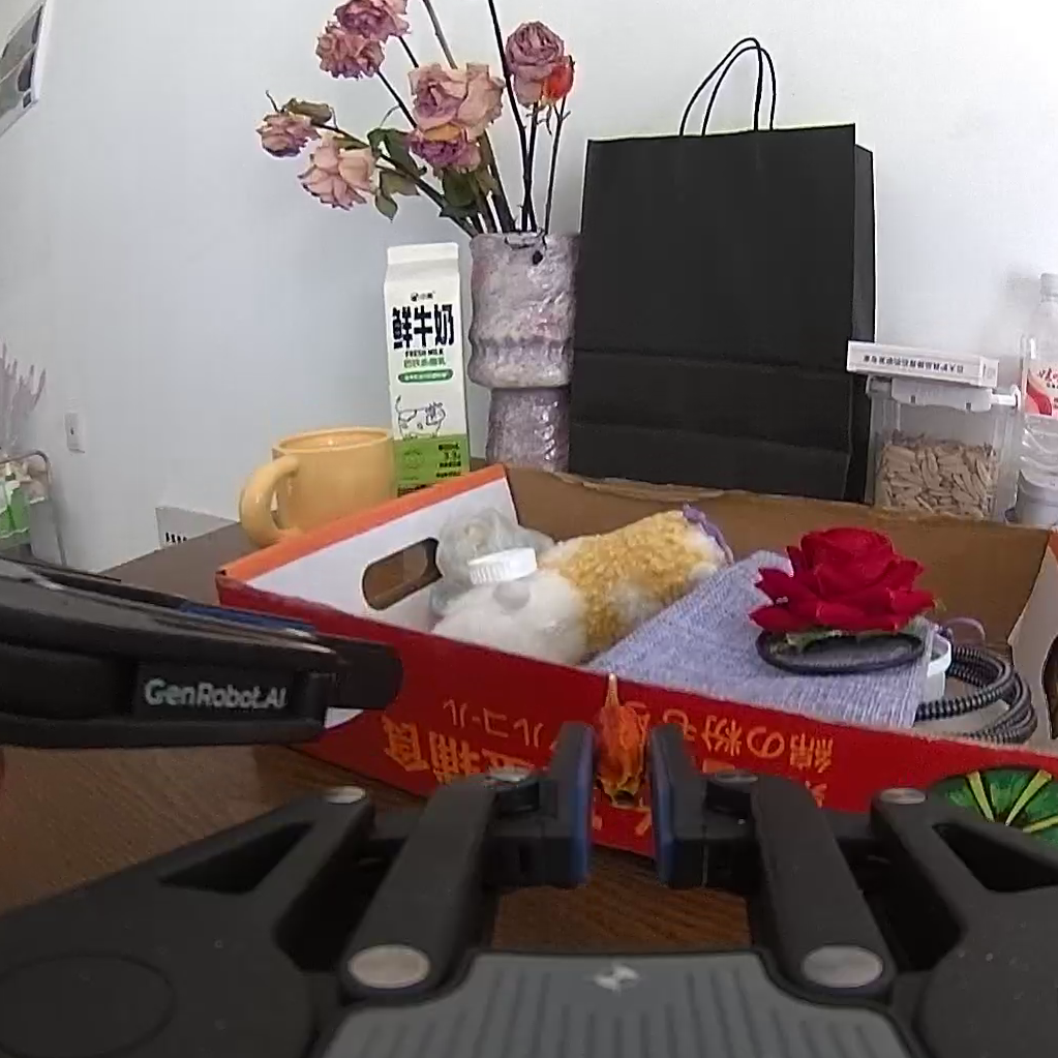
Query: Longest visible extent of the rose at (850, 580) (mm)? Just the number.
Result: 54
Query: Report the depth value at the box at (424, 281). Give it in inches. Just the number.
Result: 26.1
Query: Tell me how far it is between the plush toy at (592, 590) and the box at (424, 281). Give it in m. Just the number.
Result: 0.461
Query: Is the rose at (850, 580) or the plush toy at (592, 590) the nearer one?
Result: rose
